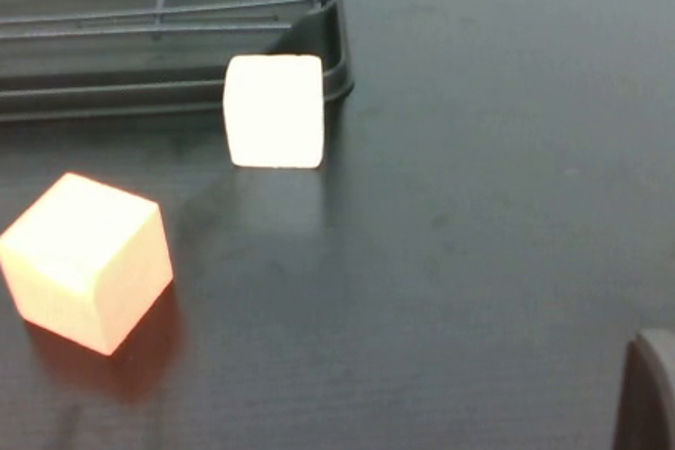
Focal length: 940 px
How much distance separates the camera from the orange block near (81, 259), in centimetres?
It's about 29.7 cm away.
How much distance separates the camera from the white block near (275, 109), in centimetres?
It's about 37.2 cm away.
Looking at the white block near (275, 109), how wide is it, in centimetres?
Around 3.9 cm across.
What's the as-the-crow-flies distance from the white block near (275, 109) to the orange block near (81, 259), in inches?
It comes to 4.2 in.
